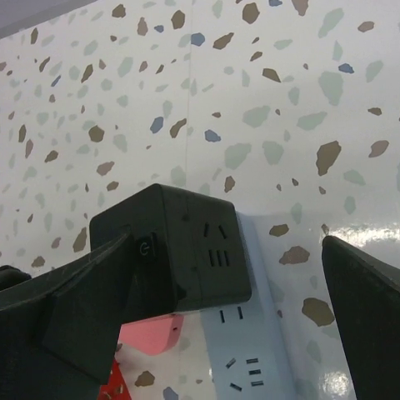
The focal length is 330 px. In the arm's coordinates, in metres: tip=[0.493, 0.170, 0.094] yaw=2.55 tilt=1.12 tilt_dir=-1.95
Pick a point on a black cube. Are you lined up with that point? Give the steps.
Black cube: at (184, 246)
Where the gripper would land if lowered straight down: (280, 253)
Gap right in the picture ≈ -0.020 m
Gap up in the picture ≈ -0.001 m
Picture right, in the arm's axes = (cos(yaw), sin(yaw)) = (cos(2.55), sin(2.55)) = (-0.830, 0.558)
Picture up, in the arm's axes = (-sin(yaw), cos(yaw)) = (-0.558, -0.830)
Move = gap right × picture right + gap up × picture up = -0.020 × (-0.830, 0.558) + (-0.001) × (-0.558, -0.830) = (0.017, -0.010) m
New position = tip + move = (0.493, 0.170) + (0.017, -0.010) = (0.510, 0.160) m
Length of the move = √(0.017² + (-0.010)²) = 0.01972 m
Lined up (within 0.02 m)? 0.01972 < 0.02, so yes
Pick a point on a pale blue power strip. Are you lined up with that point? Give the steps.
Pale blue power strip: at (255, 354)
Where the gripper would land if lowered straight down: (280, 253)
Gap right in the picture ≈ -0.011 m
Gap up in the picture ≈ -0.061 m
Picture right, in the arm's axes = (cos(yaw), sin(yaw)) = (cos(2.55), sin(2.55)) = (-0.830, 0.558)
Picture up, in the arm's axes = (-sin(yaw), cos(yaw)) = (-0.558, -0.830)
Move = gap right × picture right + gap up × picture up = -0.011 × (-0.830, 0.558) + (-0.061) × (-0.558, -0.830) = (0.043, 0.044) m
New position = tip + move = (0.493, 0.170) + (0.043, 0.044) = (0.536, 0.214) m
Length of the move = √(0.043² + 0.044²) = 0.062 m
Lined up (within 0.02 m)? 0.062 ≥ 0.02, so no
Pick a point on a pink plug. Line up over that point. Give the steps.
Pink plug: at (147, 338)
Where the gripper would land if lowered straight down: (280, 253)
Gap right in the picture ≈ -0.098 m
Gap up in the picture ≈ -0.060 m
Picture right, in the arm's axes = (cos(yaw), sin(yaw)) = (cos(2.55), sin(2.55)) = (-0.830, 0.558)
Picture up, in the arm's axes = (-sin(yaw), cos(yaw)) = (-0.558, -0.830)
Move = gap right × picture right + gap up × picture up = -0.098 × (-0.830, 0.558) + (-0.060) × (-0.558, -0.830) = (0.115, -0.005) m
New position = tip + move = (0.493, 0.170) + (0.115, -0.005) = (0.608, 0.165) m
Length of the move = √(0.115² + (-0.005)²) = 0.115 m
Already lined up (within 0.02 m)? 0.115 ≥ 0.02, so no
